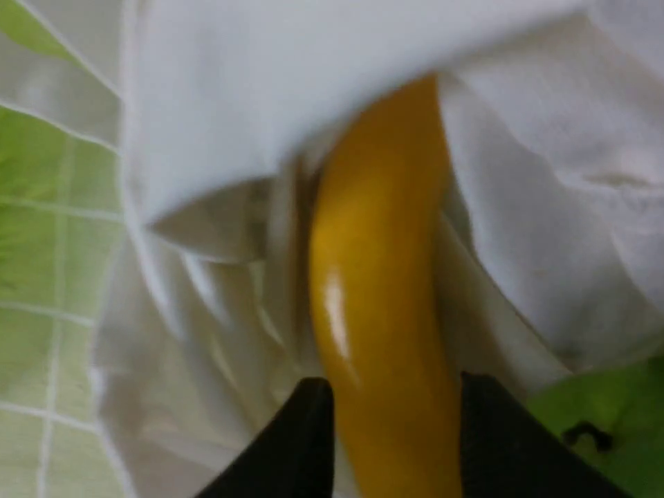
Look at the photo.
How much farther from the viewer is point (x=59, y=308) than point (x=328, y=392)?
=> 140 mm
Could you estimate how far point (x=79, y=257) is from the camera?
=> 246 mm
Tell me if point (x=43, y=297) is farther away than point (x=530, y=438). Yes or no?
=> yes
